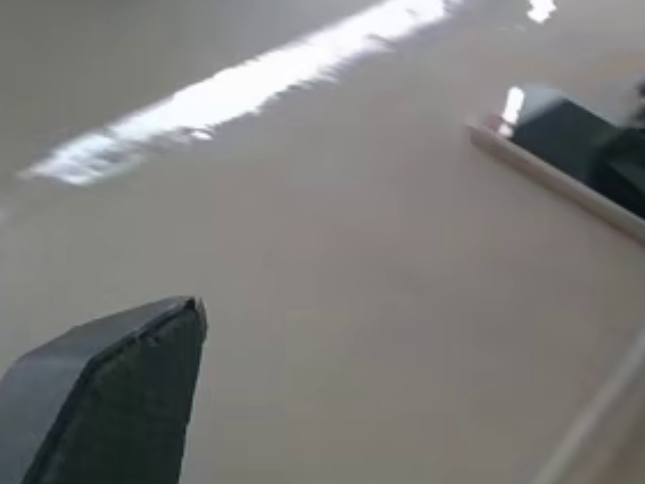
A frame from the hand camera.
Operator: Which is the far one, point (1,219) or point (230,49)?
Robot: Point (230,49)
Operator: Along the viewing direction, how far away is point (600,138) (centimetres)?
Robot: 34.8 centimetres
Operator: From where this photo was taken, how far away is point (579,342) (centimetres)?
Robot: 26.4 centimetres
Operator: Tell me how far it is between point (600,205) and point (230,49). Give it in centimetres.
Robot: 16.3 centimetres
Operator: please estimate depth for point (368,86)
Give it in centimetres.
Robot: 36.9 centimetres
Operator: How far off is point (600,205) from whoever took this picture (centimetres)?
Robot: 31.6 centimetres
